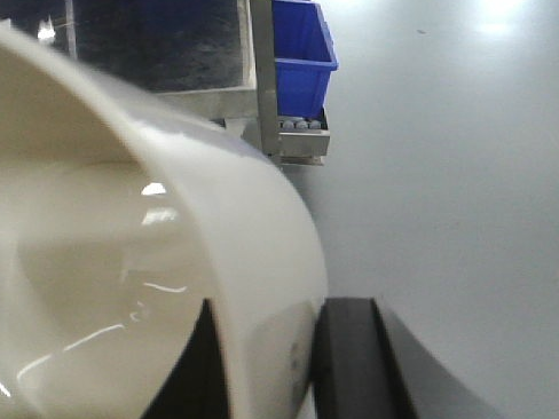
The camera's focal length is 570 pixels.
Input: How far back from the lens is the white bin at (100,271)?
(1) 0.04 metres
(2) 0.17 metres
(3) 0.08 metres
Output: (2) 0.17 metres
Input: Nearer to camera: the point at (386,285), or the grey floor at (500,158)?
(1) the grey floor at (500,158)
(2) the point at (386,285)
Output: (2) the point at (386,285)
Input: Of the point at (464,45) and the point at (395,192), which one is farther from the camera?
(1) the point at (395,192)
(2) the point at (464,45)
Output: (2) the point at (464,45)
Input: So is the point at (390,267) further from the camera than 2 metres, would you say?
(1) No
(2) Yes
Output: (1) No
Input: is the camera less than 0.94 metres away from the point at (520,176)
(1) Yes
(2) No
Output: (2) No
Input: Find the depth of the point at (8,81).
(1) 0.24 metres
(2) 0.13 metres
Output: (2) 0.13 metres
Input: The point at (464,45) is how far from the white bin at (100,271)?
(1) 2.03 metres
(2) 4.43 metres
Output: (1) 2.03 metres
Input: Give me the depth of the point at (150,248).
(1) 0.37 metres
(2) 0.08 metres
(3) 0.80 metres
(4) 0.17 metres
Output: (4) 0.17 metres
